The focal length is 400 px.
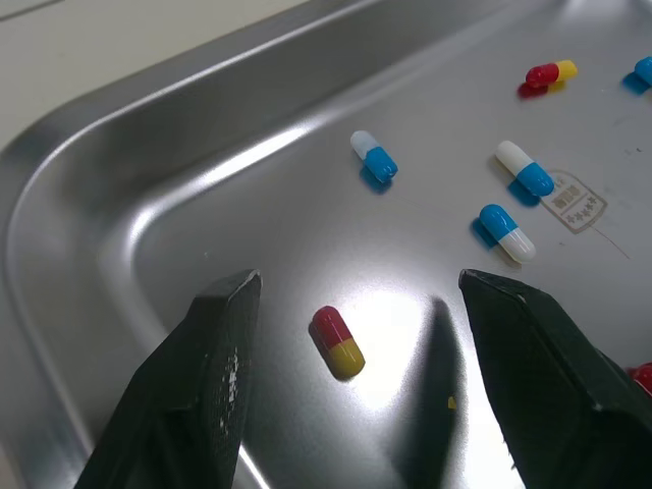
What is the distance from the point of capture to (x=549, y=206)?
13.1 cm

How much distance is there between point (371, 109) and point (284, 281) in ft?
0.238

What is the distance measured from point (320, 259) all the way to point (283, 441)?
4.8 centimetres

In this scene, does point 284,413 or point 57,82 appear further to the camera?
point 57,82

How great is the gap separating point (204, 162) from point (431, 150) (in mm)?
75

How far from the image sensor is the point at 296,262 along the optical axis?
114 mm

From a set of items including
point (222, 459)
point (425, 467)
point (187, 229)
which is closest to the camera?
point (222, 459)

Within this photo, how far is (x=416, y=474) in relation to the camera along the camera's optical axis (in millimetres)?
92

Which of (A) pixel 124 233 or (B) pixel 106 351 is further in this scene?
(A) pixel 124 233

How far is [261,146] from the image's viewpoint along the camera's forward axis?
131 millimetres

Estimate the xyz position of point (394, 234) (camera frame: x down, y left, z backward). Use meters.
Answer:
(-0.003, -0.019, -0.121)

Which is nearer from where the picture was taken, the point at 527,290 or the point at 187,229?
the point at 527,290

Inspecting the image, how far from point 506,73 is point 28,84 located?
0.176 meters

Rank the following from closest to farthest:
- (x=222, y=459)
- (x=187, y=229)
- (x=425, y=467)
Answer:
(x=222, y=459) → (x=425, y=467) → (x=187, y=229)

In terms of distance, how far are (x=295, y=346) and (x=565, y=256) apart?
0.284 feet

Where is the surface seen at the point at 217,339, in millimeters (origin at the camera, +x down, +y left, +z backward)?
(17, 20, -71)

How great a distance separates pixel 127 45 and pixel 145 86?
2.09 inches

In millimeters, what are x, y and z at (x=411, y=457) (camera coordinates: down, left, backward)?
(50, -19, -93)

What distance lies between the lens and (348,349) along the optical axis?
10.1cm

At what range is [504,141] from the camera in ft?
0.452

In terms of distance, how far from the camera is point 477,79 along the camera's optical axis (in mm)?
156

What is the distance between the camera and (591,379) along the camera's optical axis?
0.198ft

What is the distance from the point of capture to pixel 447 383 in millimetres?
102
